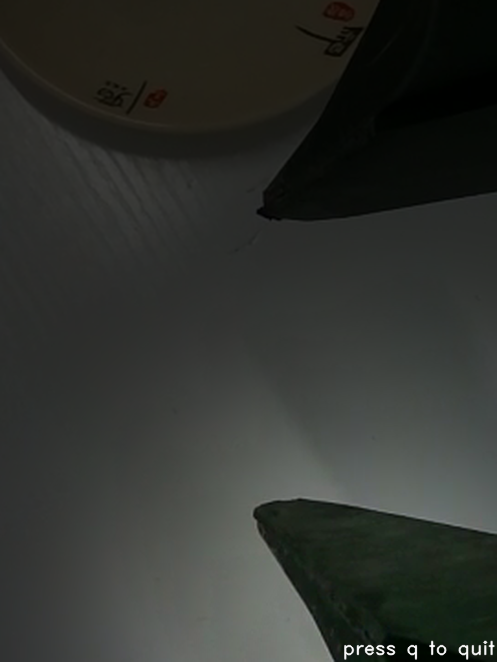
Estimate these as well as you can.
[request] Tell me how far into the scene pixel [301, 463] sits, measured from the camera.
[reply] 24.4 cm.
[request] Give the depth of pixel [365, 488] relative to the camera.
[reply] 24.6 cm.
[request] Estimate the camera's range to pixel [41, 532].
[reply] 23.3 cm.
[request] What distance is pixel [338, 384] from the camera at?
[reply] 24.6 cm.
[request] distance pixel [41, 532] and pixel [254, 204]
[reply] 13.0 cm.
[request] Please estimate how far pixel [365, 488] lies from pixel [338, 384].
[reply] 3.6 cm.
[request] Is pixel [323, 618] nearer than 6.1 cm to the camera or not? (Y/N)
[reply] N.
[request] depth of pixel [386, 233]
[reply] 24.8 cm.
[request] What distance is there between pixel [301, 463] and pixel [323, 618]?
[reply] 13.5 cm.
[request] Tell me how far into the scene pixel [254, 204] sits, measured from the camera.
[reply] 24.3 cm.
